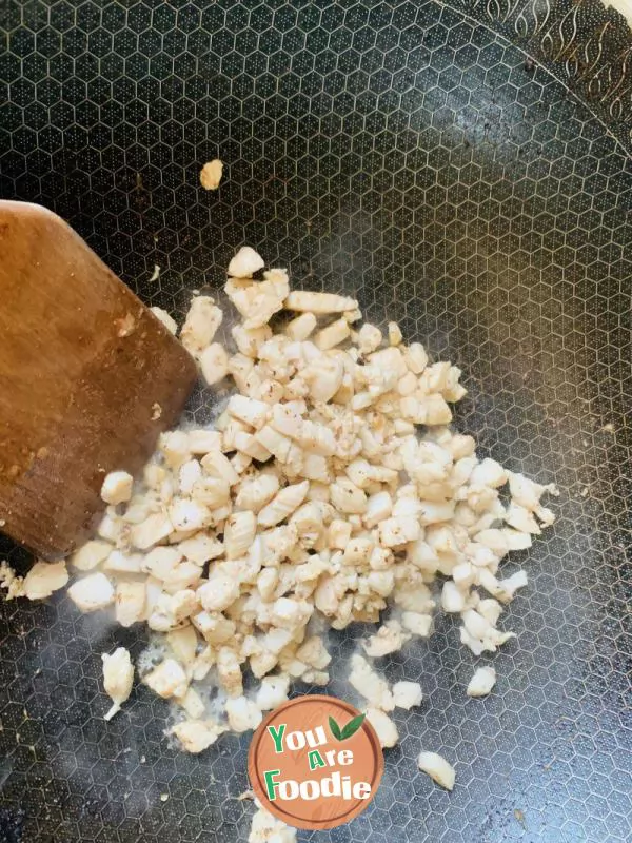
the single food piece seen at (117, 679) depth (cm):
37.2
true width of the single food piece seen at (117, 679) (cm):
0.9
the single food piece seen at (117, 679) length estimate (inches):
0.9
